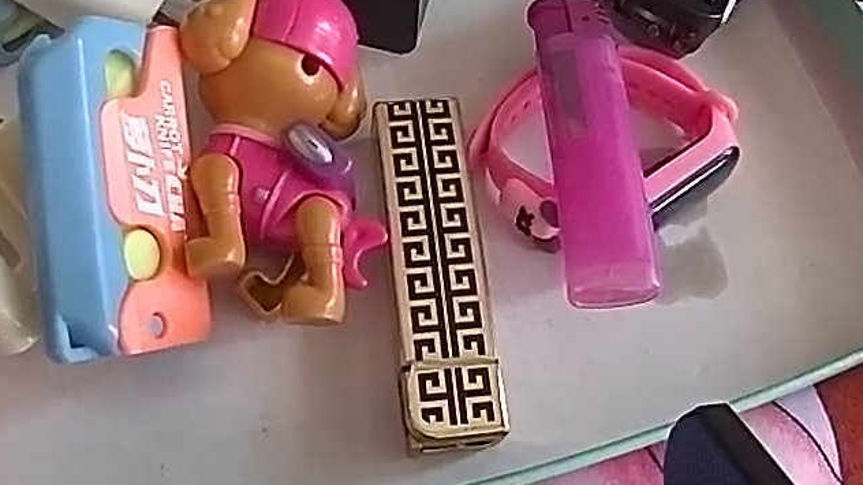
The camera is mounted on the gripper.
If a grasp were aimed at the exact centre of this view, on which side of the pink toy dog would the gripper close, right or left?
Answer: Right
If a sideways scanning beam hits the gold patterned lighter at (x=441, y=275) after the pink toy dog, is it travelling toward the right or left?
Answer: Right
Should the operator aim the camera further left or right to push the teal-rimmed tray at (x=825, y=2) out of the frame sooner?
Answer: Left
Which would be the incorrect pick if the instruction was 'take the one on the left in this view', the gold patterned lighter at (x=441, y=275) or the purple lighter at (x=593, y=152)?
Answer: The purple lighter
